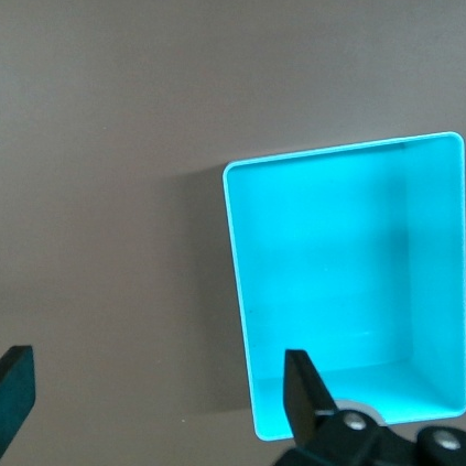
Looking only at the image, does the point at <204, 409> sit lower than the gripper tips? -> Yes.
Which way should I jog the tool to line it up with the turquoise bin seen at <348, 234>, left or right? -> The answer is right.
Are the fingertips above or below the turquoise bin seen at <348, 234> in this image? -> In the image, the fingertips are below the turquoise bin seen at <348, 234>.
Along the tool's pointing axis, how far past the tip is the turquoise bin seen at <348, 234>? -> Approx. 37.2 centimetres.
